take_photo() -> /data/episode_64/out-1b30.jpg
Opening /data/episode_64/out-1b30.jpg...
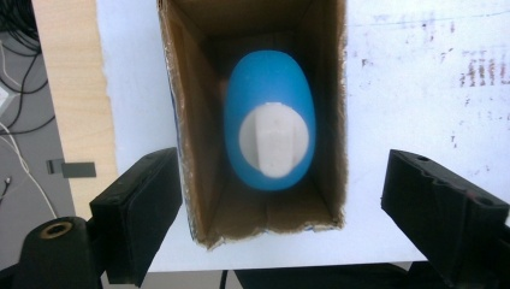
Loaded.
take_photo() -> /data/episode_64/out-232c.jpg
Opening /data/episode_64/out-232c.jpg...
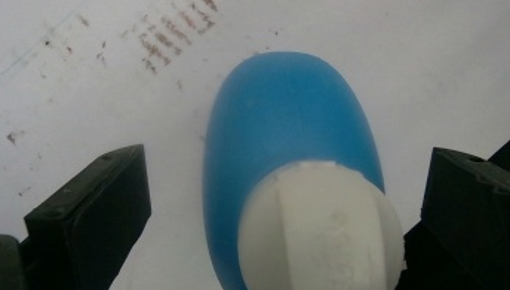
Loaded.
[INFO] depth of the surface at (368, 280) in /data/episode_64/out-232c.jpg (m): 0.053
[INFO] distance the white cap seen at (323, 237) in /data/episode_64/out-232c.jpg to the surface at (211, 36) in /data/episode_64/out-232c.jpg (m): 0.217
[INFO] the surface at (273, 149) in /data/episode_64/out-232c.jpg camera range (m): 0.075
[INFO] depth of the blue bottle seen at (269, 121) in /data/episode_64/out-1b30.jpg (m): 0.118
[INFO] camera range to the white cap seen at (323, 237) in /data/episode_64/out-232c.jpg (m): 0.055
